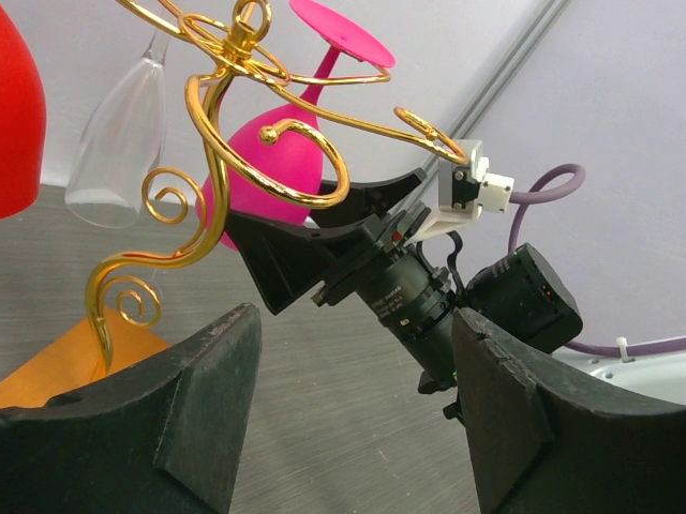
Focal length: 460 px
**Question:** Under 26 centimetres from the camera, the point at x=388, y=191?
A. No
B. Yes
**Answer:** A.

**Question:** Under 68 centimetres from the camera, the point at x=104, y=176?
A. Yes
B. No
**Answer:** A.

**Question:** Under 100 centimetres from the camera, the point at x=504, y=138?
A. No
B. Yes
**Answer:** B.

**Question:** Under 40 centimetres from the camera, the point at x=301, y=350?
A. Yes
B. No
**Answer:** B.

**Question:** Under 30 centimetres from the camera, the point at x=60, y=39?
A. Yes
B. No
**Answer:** B.

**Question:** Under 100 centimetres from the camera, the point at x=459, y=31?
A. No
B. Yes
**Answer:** B.

